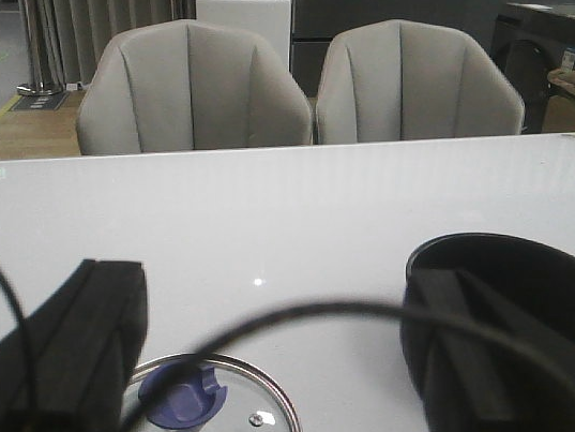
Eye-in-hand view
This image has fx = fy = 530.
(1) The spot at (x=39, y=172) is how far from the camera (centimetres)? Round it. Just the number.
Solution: 80
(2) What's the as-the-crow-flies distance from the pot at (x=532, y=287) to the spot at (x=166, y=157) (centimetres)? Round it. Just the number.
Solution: 58
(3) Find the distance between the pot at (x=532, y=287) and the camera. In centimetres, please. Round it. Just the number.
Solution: 50
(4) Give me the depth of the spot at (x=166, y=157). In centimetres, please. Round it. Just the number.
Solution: 87
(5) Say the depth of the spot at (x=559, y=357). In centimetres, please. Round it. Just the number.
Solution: 9
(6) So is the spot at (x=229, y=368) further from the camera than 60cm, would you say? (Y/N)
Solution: N.
